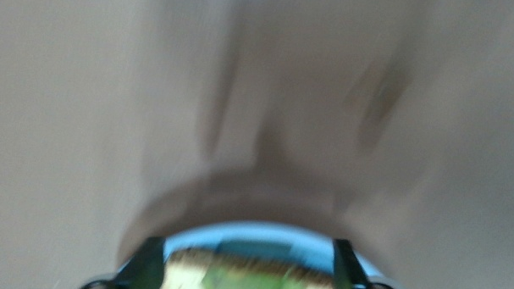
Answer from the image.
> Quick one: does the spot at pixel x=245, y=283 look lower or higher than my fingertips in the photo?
Lower.
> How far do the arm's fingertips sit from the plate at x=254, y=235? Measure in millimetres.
13 mm.
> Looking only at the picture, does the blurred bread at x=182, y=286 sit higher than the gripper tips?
No.
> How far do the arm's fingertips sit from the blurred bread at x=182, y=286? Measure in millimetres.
53 mm.
